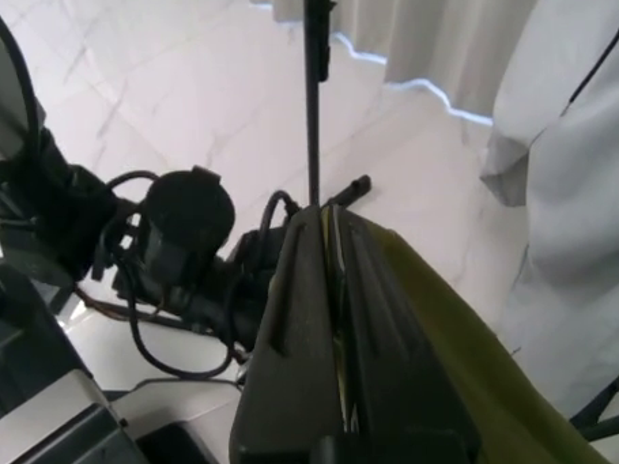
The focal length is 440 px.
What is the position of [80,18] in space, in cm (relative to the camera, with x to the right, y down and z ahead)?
(-95.3, -89.0, 176.5)

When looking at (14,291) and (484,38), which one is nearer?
(14,291)

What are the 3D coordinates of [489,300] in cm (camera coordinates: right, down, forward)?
(41.2, 15.7, 103.1)

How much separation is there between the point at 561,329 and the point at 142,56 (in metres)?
1.625

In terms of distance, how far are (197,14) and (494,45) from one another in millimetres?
1176

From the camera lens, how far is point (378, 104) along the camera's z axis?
4.640ft

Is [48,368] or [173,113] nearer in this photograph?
[48,368]

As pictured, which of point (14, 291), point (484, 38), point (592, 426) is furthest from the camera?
point (484, 38)

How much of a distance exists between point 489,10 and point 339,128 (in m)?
0.495

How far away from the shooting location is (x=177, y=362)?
942 mm

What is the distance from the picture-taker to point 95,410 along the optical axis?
448 millimetres

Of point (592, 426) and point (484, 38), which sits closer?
point (592, 426)

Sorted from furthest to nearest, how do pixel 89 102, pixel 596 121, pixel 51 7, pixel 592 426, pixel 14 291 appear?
pixel 51 7, pixel 89 102, pixel 592 426, pixel 14 291, pixel 596 121

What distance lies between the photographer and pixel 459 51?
50.03 inches

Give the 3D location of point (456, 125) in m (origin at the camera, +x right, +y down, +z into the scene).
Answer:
(0.441, -0.321, 1.349)

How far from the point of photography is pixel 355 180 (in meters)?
1.200

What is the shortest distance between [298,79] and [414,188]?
0.584m

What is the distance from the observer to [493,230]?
113.6 cm

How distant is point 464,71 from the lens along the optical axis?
50.39 inches

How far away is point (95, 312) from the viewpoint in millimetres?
1014

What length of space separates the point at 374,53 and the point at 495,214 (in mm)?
719

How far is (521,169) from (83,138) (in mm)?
1249

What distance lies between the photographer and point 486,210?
3.843 ft
